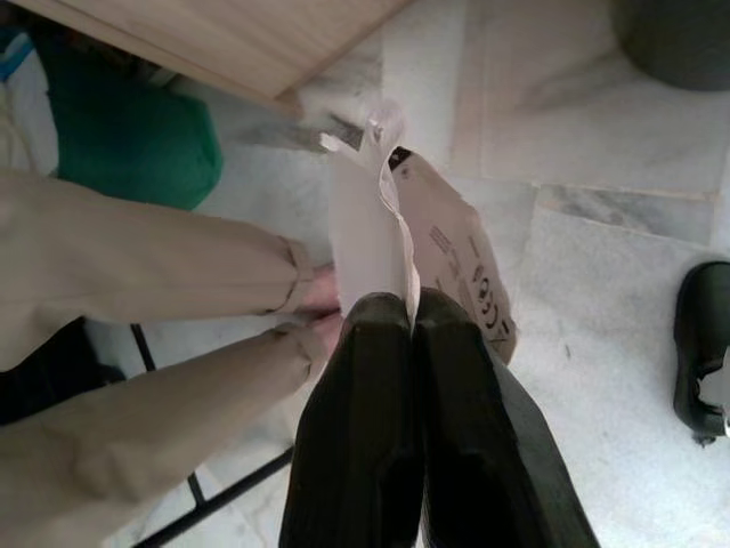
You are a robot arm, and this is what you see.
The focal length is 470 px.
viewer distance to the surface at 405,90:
0.686 m
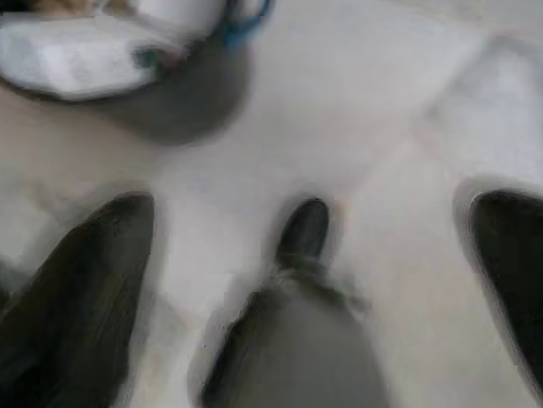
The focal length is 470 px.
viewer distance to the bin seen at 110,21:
0.489 m
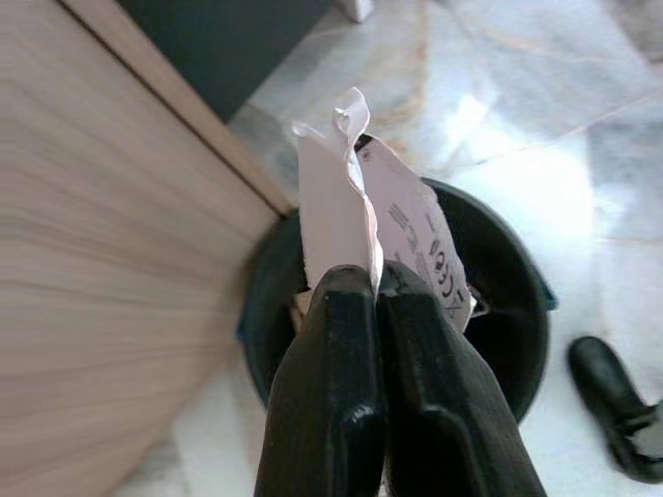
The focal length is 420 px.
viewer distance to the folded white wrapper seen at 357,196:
0.098 m
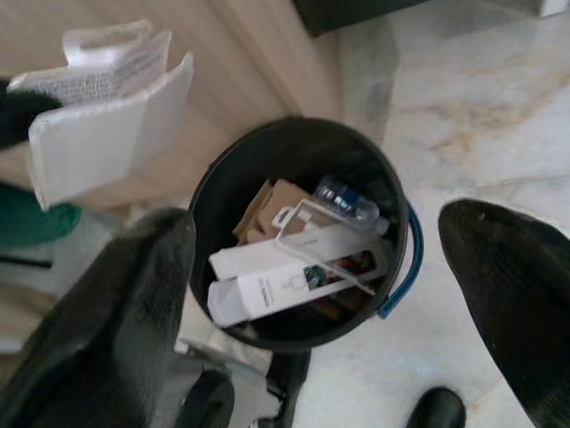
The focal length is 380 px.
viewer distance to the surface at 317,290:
0.537 m
